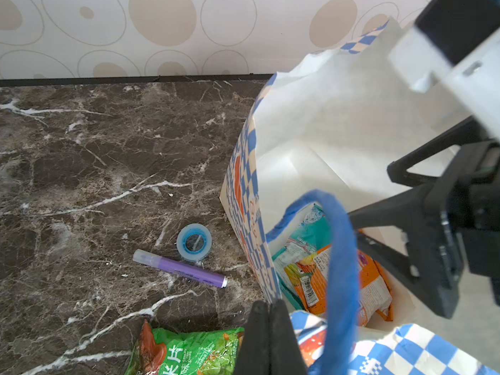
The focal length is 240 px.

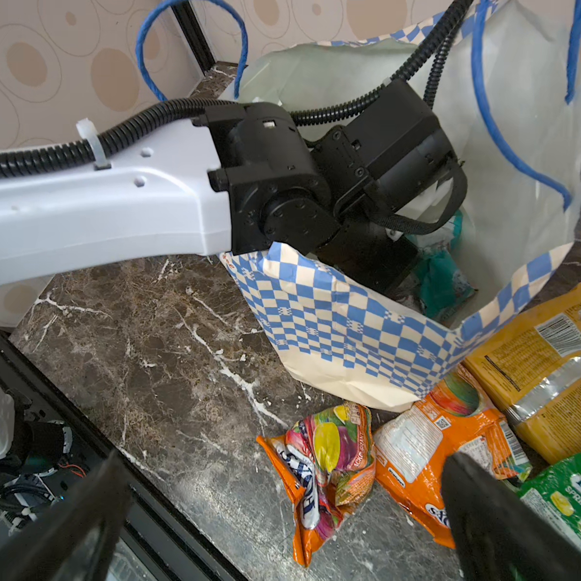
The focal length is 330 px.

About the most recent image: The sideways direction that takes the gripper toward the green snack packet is right.
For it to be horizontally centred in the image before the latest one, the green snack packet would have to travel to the right.
